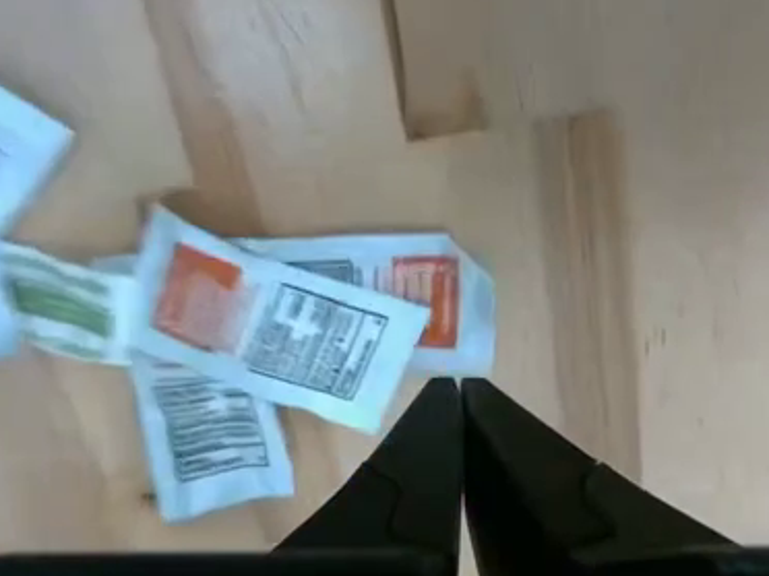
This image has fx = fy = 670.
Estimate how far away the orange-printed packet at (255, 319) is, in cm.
14.6
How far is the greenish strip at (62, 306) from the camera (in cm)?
13.7
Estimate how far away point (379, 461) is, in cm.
7.6
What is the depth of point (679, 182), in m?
0.143
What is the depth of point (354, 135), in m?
0.136
